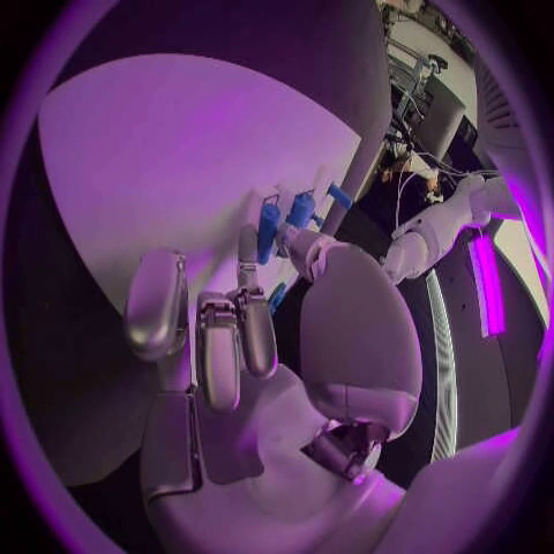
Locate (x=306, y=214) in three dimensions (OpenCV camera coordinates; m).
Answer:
(0.032, -0.048, 0.142)

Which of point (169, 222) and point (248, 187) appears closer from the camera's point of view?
point (169, 222)

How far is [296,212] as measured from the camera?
0.139 metres

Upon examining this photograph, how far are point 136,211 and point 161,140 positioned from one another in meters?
0.029

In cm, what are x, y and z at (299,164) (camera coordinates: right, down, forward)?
(2.7, -9.0, 13.9)

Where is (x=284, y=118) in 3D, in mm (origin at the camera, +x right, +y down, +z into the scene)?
(9, -93, 91)

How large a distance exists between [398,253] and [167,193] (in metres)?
0.399

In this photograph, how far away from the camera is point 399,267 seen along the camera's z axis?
0.274 meters

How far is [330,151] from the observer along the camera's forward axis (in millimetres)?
172

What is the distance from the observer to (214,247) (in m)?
0.114

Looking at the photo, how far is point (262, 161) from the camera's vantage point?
0.334 feet

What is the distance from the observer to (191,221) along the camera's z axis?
0.277 feet

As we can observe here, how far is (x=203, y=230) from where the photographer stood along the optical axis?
97 mm

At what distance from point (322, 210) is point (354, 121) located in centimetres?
14.3

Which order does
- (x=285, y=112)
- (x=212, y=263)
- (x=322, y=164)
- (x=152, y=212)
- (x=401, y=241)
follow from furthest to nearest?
(x=401, y=241), (x=322, y=164), (x=212, y=263), (x=285, y=112), (x=152, y=212)

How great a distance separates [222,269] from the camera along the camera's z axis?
0.456ft

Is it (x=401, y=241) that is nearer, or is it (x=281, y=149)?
(x=281, y=149)

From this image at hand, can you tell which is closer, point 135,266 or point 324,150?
point 135,266

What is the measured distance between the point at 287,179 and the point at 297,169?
0.015 meters

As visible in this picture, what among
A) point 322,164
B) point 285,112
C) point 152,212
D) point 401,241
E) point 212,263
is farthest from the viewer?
point 401,241

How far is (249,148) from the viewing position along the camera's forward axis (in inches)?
3.42

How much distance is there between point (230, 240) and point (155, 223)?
0.066m
